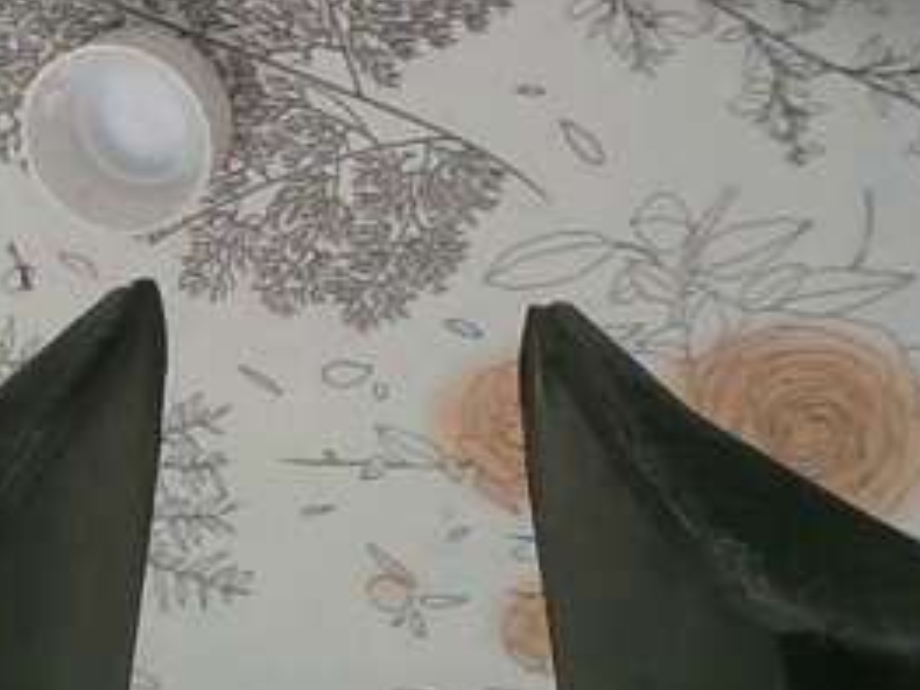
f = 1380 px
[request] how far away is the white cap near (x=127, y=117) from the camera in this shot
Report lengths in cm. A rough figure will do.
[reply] About 22 cm from the camera.
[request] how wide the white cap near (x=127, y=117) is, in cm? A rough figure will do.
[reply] Best guess: 3 cm.
